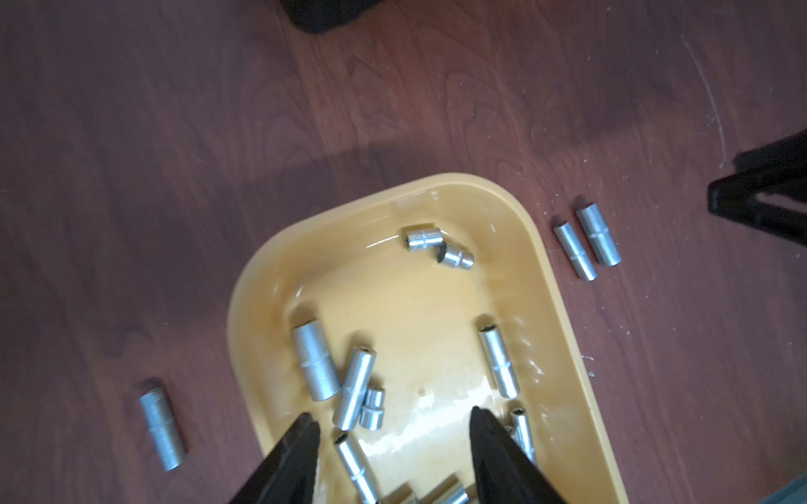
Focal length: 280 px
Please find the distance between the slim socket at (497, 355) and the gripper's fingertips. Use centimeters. 13.3cm
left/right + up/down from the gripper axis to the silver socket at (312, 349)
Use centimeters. left: 5.5cm, down: 4.3cm
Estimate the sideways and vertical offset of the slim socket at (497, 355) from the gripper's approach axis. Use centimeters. right: 7.2cm, down: 6.6cm
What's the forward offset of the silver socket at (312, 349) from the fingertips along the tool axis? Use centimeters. 7.3cm
